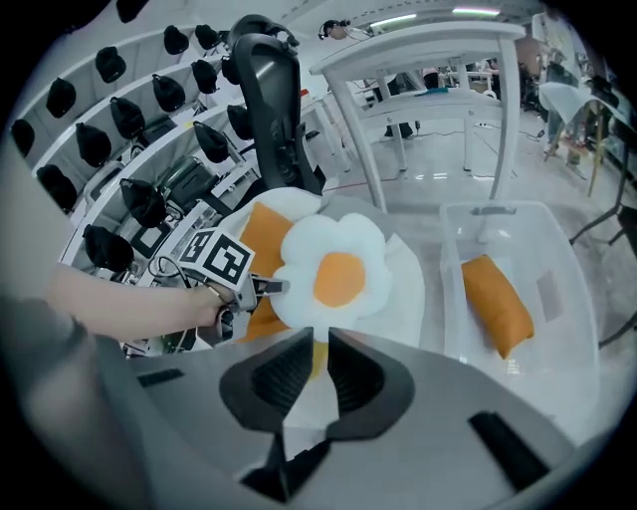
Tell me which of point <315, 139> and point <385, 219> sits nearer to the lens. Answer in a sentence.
Between point <315, 139> and point <385, 219>, the one closer to the camera is point <385, 219>.
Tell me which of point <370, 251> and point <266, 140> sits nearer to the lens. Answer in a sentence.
Between point <370, 251> and point <266, 140>, the one closer to the camera is point <370, 251>.
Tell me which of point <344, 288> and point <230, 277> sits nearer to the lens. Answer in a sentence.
Between point <344, 288> and point <230, 277>, the one closer to the camera is point <230, 277>.
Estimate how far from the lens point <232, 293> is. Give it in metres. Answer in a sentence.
The camera sees point <232, 293> at a depth of 0.181 m.
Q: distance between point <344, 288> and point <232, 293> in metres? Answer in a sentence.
Taking depth into account, point <344, 288> and point <232, 293> are 0.243 m apart.
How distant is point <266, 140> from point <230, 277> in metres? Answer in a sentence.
Taking depth into account, point <230, 277> and point <266, 140> are 0.469 m apart.
